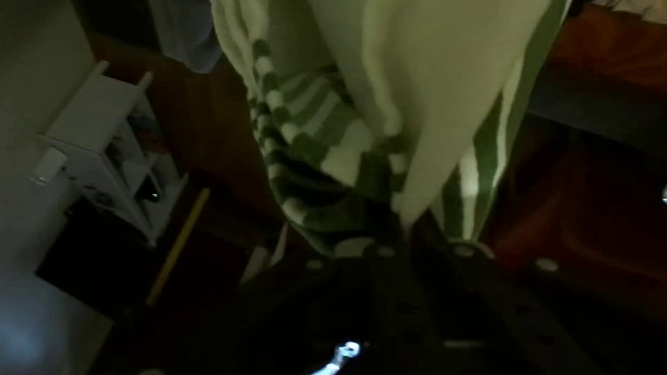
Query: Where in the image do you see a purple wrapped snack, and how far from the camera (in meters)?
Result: No purple wrapped snack in view, so I can't say.
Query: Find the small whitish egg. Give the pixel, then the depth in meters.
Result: I don't see a small whitish egg.
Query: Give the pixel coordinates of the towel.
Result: column 401, row 101
